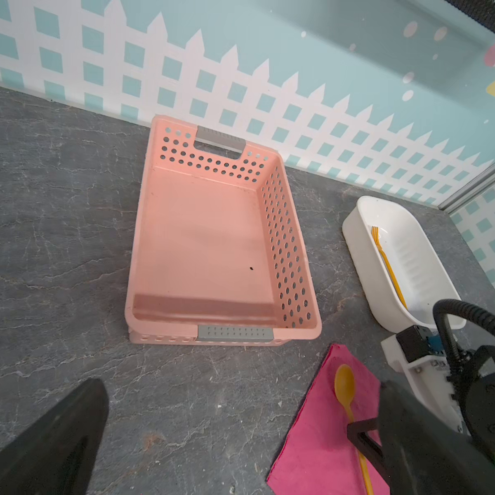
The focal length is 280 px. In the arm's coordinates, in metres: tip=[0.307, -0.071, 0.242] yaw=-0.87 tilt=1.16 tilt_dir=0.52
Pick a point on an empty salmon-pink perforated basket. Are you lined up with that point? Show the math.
Empty salmon-pink perforated basket: pixel (203, 240)
Where the gripper would land if it went straight down: (146, 445)
Error right in the image ≈ 0.039 m
Error up in the image ≈ 0.235 m
Image right, in the arm's axes = (cos(yaw), sin(yaw)) = (cos(-0.87), sin(-0.87)) = (0.645, -0.764)
Image up, in the arm's axes = (-sin(yaw), cos(yaw)) = (0.764, 0.645)
Move = error right * image right + error up * image up = 0.039 * (0.645, -0.764) + 0.235 * (0.764, 0.645) = (0.205, 0.122) m
Goal = tip + move = (0.307, -0.071) + (0.205, 0.122) = (0.512, 0.051) m
Distance to move = sqrt(0.205^2 + 0.122^2) = 0.239 m
Lined up (within 0.02 m)? 0.239 >= 0.02, so no
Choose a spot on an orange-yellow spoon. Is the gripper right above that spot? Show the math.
Orange-yellow spoon: pixel (345, 385)
Where the gripper would land if it went straight down: (146, 445)
Error right in the image ≈ 0.245 m
Error up in the image ≈ 0.063 m
Image right, in the arm's axes = (cos(yaw), sin(yaw)) = (cos(-0.87), sin(-0.87)) = (0.645, -0.764)
Image up, in the arm's axes = (-sin(yaw), cos(yaw)) = (0.764, 0.645)
Move = error right * image right + error up * image up = 0.245 * (0.645, -0.764) + 0.063 * (0.764, 0.645) = (0.206, -0.147) m
Goal = tip + move = (0.307, -0.071) + (0.206, -0.147) = (0.513, -0.218) m
Distance to move = sqrt(0.206^2 + (-0.147)^2) = 0.253 m
Lined up (within 0.02 m)? 0.253 >= 0.02, so no
